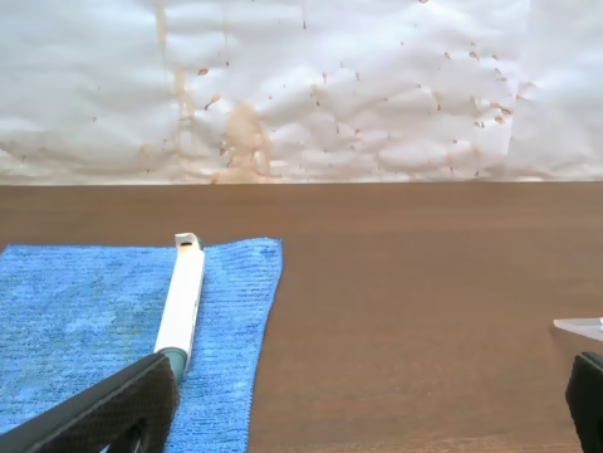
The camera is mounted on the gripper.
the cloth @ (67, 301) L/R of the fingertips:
left
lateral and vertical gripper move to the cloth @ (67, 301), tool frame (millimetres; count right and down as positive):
(-282, 150)
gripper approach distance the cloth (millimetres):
210
